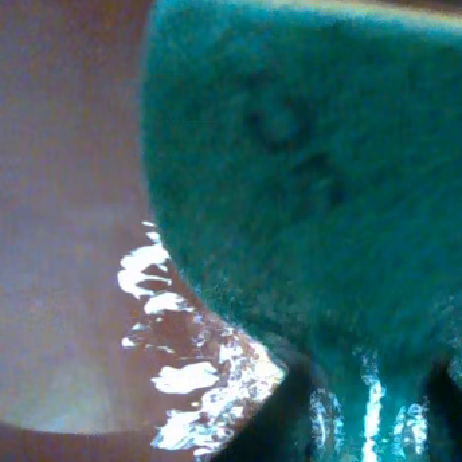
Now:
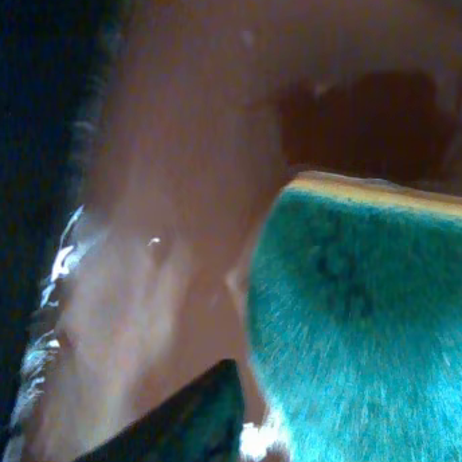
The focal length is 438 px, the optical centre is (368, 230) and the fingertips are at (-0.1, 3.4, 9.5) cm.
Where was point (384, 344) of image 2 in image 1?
[371, 252]
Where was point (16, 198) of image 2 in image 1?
out of view
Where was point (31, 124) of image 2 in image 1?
out of view
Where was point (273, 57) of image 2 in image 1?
out of view
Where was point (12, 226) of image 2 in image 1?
out of view
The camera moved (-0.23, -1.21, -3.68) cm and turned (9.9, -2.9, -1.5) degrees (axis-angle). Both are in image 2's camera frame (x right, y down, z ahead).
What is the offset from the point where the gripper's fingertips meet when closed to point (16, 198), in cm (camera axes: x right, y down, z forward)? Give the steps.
Match in image 1: out of view, so can't triangulate
Depth ≈ 9.6 cm
Right of the camera ≈ -7.9 cm
Down from the camera ≈ -0.7 cm
Offset = (right, down, depth) - fingertips = (-7.9, -0.7, 9.6) - (-0.1, 3.4, 9.5) = (-7.8, -4.1, 0.1) cm
Between the fingers? no
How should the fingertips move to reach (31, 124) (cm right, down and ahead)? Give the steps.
Match in image 1: out of view, so can't triangulate
Depth ≈ 9.2 cm
Right of the camera = (x - centre x) * depth / focal length = (31 - 368) * 9.2 / 438 = -7.1 cm
Down from the camera = (y - centre y) * depth / focal length = (124 - 230) * 9.2 / 438 = -2.2 cm
Offset = (right, down, depth) - fingertips = (-7.1, -2.2, 9.2) - (-0.1, 3.4, 9.5) = (-7.0, -5.6, -0.3) cm
Between the fingers? no
